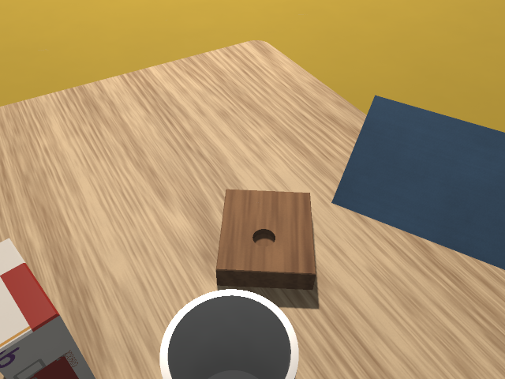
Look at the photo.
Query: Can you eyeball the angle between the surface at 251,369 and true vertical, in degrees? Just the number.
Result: 3
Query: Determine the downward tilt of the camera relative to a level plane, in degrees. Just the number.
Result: 44
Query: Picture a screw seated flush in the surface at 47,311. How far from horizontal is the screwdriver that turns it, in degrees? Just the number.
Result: 90
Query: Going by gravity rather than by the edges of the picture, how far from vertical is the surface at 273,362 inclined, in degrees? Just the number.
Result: 2
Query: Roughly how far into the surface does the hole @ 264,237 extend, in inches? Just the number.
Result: 0.2
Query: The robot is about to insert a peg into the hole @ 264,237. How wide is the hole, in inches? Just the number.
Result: 0.5
